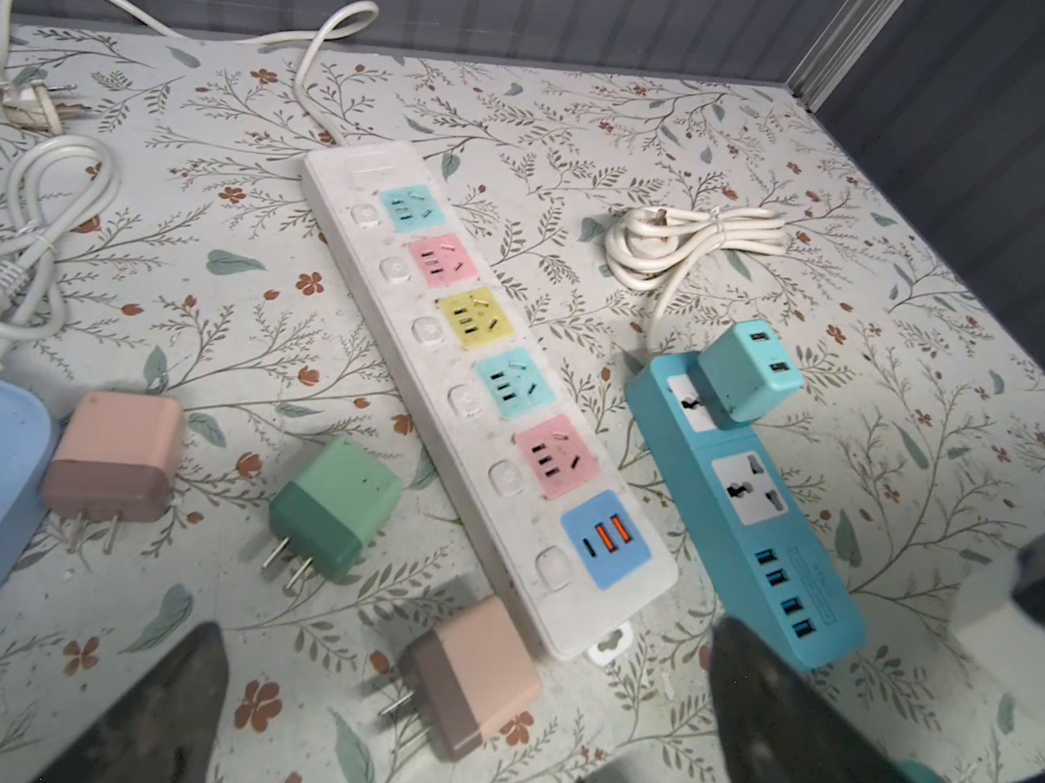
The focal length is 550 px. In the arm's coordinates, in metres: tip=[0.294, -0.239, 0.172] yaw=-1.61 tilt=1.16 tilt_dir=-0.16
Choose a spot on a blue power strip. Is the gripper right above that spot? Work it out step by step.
Blue power strip: pixel (761, 551)
Spot straight below the gripper: (359, 743)
Gap right in the image ≈ 0.186 m
Gap up in the image ≈ 0.072 m
Image right, in the arm's axes = (cos(yaw), sin(yaw)) = (cos(-1.61), sin(-1.61)) = (-0.039, -0.999)
Image up, in the arm's axes = (-sin(yaw), cos(yaw)) = (0.999, -0.039)
Move = gap right × image right + gap up × image up = 0.186 × (-0.039, -0.999) + 0.072 × (0.999, -0.039) = (0.065, -0.189) m
Goal = tip + move = (0.294, -0.239) + (0.065, -0.189) = (0.359, -0.428) m
Distance to move = √(0.065² + (-0.189)²) = 0.200 m
Lined up (within 0.02 m)? 0.200 ≥ 0.02, so no
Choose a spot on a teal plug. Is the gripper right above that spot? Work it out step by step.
Teal plug: pixel (750, 375)
Spot straight below the gripper: (359, 743)
Gap right in the image ≈ 0.176 m
Gap up in the image ≈ 0.142 m
Image right, in the arm's axes = (cos(yaw), sin(yaw)) = (cos(-1.61), sin(-1.61)) = (-0.039, -0.999)
Image up, in the arm's axes = (-sin(yaw), cos(yaw)) = (0.999, -0.039)
Move = gap right × image right + gap up × image up = 0.176 × (-0.039, -0.999) + 0.142 × (0.999, -0.039) = (0.135, -0.181) m
Goal = tip + move = (0.294, -0.239) + (0.135, -0.181) = (0.429, -0.420) m
Distance to move = √(0.135² + (-0.181)²) = 0.226 m
Lined up (within 0.02 m)? 0.226 ≥ 0.02, so no
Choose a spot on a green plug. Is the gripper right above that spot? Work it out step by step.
Green plug: pixel (333, 507)
Spot straight below the gripper: (359, 743)
Gap right in the image ≈ -0.023 m
Gap up in the image ≈ 0.075 m
Image right, in the arm's axes = (cos(yaw), sin(yaw)) = (cos(-1.61), sin(-1.61)) = (-0.039, -0.999)
Image up, in the arm's axes = (-sin(yaw), cos(yaw)) = (0.999, -0.039)
Move = gap right × image right + gap up × image up = -0.023 × (-0.039, -0.999) + 0.075 × (0.999, -0.039) = (0.076, 0.020) m
Goal = tip + move = (0.294, -0.239) + (0.076, 0.020) = (0.370, -0.219) m
Distance to move = √(0.076² + 0.020²) = 0.079 m
Lined up (within 0.02 m)? 0.079 ≥ 0.02, so no
